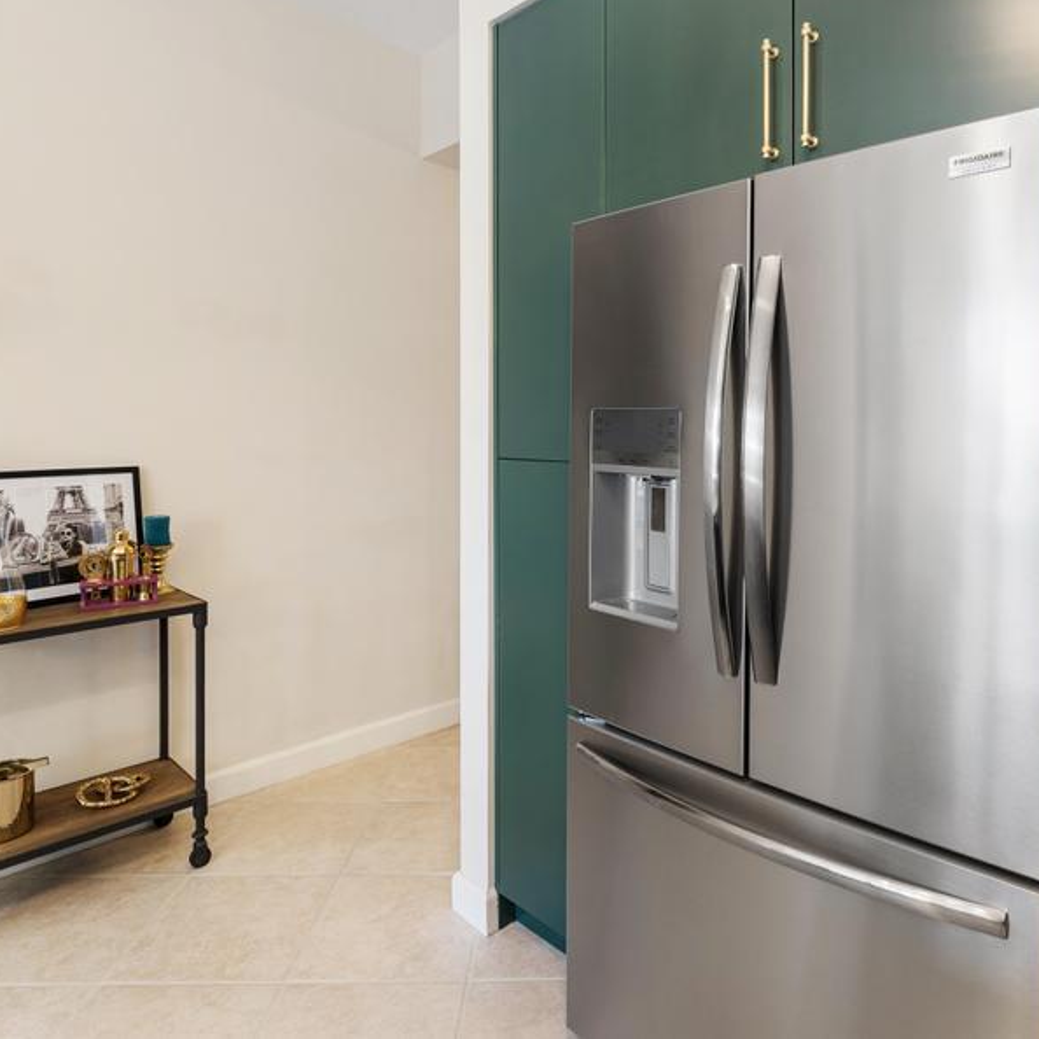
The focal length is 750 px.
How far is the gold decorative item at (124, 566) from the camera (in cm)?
242.4
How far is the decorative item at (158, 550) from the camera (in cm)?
253.8
